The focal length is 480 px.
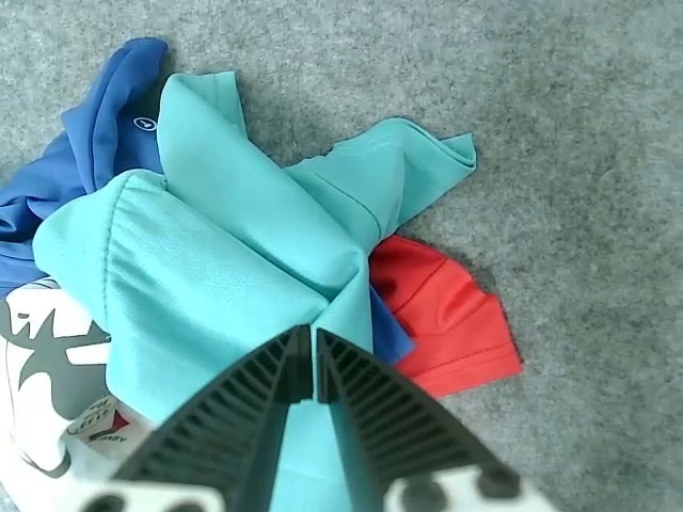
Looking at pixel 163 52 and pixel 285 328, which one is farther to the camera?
pixel 163 52

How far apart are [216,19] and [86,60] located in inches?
3.31

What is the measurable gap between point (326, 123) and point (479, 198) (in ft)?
0.32

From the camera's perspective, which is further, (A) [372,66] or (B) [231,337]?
(A) [372,66]

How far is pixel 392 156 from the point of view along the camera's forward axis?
0.794ft

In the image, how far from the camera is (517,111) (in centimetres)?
26.2

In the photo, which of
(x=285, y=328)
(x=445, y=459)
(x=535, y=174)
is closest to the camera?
(x=445, y=459)

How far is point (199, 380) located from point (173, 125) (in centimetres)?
10.5

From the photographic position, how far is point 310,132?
276 mm

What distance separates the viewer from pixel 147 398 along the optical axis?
175mm

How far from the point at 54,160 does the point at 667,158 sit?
322mm

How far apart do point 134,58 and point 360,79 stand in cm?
12.0

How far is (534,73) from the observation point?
0.852 feet

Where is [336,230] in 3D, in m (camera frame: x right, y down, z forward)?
(-0.001, -0.010, 0.188)

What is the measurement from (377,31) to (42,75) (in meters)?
0.21

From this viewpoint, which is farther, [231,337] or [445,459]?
[231,337]

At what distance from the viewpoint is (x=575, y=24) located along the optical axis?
0.26m

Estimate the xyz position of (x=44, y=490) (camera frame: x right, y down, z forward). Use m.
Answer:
(-0.115, 0.091, 0.188)

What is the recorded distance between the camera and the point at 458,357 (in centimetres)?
26.3

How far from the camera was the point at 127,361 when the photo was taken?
172mm

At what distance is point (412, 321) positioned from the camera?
0.24m

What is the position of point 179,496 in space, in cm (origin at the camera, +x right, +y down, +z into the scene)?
(-2.4, 3.6, 7.3)

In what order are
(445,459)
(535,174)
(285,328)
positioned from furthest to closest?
(535,174) → (285,328) → (445,459)
